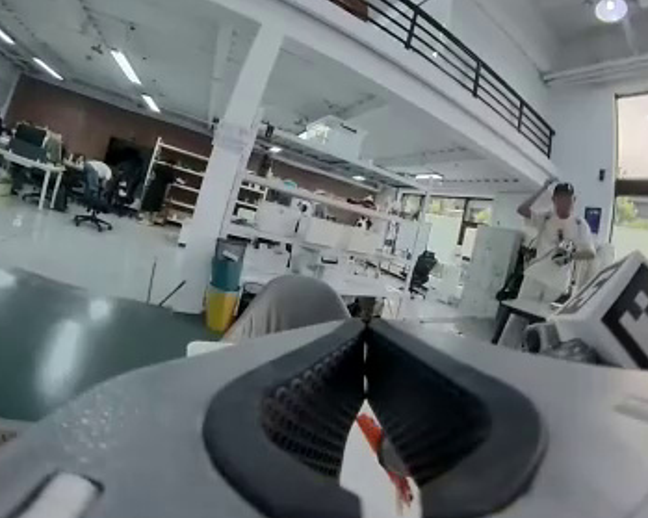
What depth does the camera see the surface at <160, 149> at?
Answer: about 20 ft
Looking at this photo, what's the depth of the surface at <168, 39>?
Answer: about 9 ft
What's the distance from my viewpoint to the surface at <496, 203>?
Answer: about 17 ft
What distance separates the surface at <359, 77> from the camera?
Answer: about 7 ft
What's the camera depth reading for the surface at <628, 227>?
Answer: about 10 ft
Measured from the camera, is the surface at <561, 4> farther than the surface at <194, 21>? Return a boolean.
Answer: true
